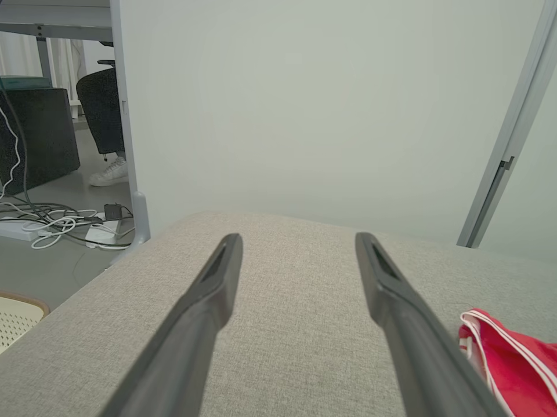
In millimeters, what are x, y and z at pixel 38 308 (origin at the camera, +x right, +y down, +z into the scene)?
(-495, 209, 610)

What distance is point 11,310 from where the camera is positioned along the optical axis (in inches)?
24.68

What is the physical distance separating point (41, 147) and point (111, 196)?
0.441 meters

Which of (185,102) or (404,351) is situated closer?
(404,351)

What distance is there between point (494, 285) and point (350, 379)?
263 millimetres

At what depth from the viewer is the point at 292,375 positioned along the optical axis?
0.226 metres

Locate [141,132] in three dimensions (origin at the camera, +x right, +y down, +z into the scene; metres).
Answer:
(-0.390, -0.219, 0.858)

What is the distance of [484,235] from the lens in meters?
0.729

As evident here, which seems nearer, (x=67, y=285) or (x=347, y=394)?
(x=347, y=394)

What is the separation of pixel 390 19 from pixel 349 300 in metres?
0.627

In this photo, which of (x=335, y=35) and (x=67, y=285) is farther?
(x=67, y=285)

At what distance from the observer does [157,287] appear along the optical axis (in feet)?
1.078

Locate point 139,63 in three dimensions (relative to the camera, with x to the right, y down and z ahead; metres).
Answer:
(-0.361, -0.379, 0.784)

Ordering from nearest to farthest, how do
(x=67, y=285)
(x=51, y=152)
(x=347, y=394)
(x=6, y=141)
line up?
(x=347, y=394) < (x=67, y=285) < (x=6, y=141) < (x=51, y=152)

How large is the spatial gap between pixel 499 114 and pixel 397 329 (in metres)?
0.785

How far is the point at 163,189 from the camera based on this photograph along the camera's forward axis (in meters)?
0.912

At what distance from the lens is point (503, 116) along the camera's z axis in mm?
620

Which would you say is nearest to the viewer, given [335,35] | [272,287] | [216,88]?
[272,287]

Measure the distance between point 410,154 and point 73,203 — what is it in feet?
5.293

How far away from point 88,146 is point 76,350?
262.5 cm

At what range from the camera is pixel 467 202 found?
70.5cm

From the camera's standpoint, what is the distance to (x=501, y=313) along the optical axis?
11.51 inches

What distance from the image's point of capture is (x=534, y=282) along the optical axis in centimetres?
36.0
